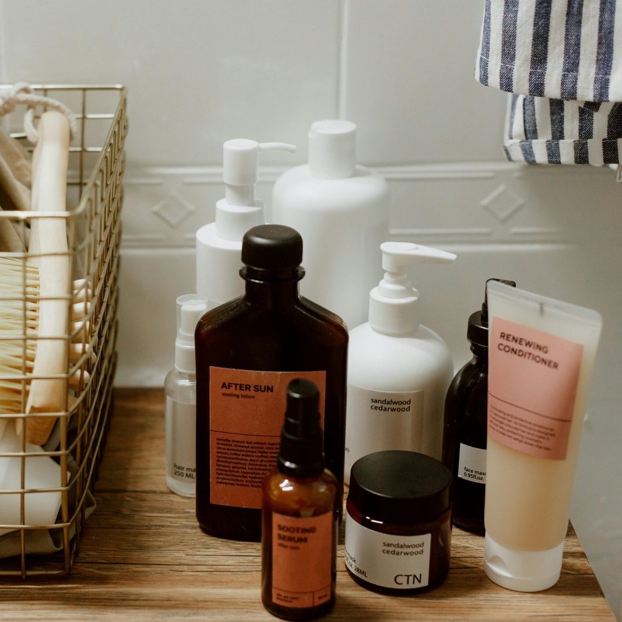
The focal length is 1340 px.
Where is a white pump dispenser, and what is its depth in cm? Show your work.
Position in the image: (396, 365)
Edge pixels: (391, 449), (406, 243)
Size in the image = √((406 - 391)² + (449 - 243)²) = 207 px
Real size ≈ 12.9 cm
Distance from the camera = focal length × real size / size in the image = 1340 × 12.9 / 207 = 83.5 cm
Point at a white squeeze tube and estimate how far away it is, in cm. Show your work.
Position in the image: (533, 432)
Edge pixels: (522, 589), (542, 298)
Size in the image = √((542 - 522)² + (589 - 298)²) = 292 px
Real size ≈ 16.2 cm
Distance from the camera = focal length × real size / size in the image = 1340 × 16.2 / 292 = 74.3 cm
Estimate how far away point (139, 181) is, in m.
1.000
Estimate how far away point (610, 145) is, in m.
0.873
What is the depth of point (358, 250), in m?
0.875
